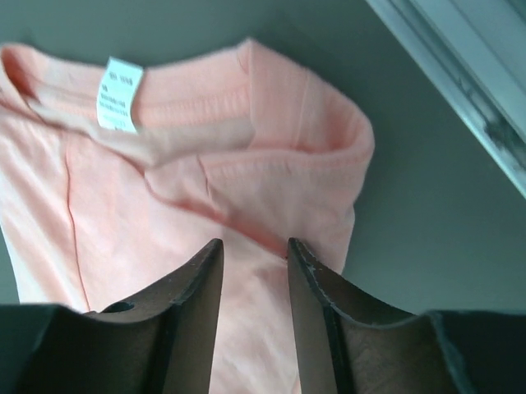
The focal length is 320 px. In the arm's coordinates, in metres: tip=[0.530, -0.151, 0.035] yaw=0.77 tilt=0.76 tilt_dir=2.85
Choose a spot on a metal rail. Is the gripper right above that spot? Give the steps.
Metal rail: pixel (460, 74)
Where the gripper would land: (257, 241)
Error right in the picture ≈ 0.076 m
Error up in the picture ≈ 0.073 m
Picture right, in the arm's axes = (cos(yaw), sin(yaw)) = (cos(0.77), sin(0.77)) = (0.718, 0.696)
Picture up, in the arm's axes = (-sin(yaw), cos(yaw)) = (-0.696, 0.718)
Move = error right × picture right + error up × picture up = 0.076 × (0.718, 0.696) + 0.073 × (-0.696, 0.718) = (0.004, 0.105) m
Target = tip + move = (0.530, -0.151) + (0.004, 0.105) = (0.534, -0.046) m
Length of the move = √(0.004² + 0.105²) = 0.105 m
Lined up (within 0.02 m)? 0.105 ≥ 0.02, so no
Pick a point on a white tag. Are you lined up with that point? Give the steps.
White tag: pixel (119, 94)
Where the gripper would land: (257, 241)
Error right in the picture ≈ -0.072 m
Error up in the picture ≈ 0.067 m
Picture right, in the arm's axes = (cos(yaw), sin(yaw)) = (cos(0.77), sin(0.77)) = (0.718, 0.696)
Picture up, in the arm's axes = (-sin(yaw), cos(yaw)) = (-0.696, 0.718)
Move = error right × picture right + error up × picture up = -0.072 × (0.718, 0.696) + 0.067 × (-0.696, 0.718) = (-0.098, -0.002) m
Target = tip + move = (0.530, -0.151) + (-0.098, -0.002) = (0.432, -0.153) m
Length of the move = √((-0.098)² + (-0.002)²) = 0.098 m
Lined up (within 0.02 m)? 0.098 ≥ 0.02, so no
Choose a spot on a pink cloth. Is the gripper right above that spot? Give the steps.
Pink cloth: pixel (164, 205)
Where the gripper would land: (257, 241)
Error right in the picture ≈ -0.051 m
Error up in the picture ≈ 0.012 m
Picture right, in the arm's axes = (cos(yaw), sin(yaw)) = (cos(0.77), sin(0.77)) = (0.718, 0.696)
Picture up, in the arm's axes = (-sin(yaw), cos(yaw)) = (-0.696, 0.718)
Move = error right × picture right + error up × picture up = -0.051 × (0.718, 0.696) + 0.012 × (-0.696, 0.718) = (-0.045, -0.027) m
Target = tip + move = (0.530, -0.151) + (-0.045, -0.027) = (0.485, -0.178) m
Length of the move = √((-0.045)² + (-0.027)²) = 0.052 m
Lined up (within 0.02 m)? 0.052 ≥ 0.02, so no
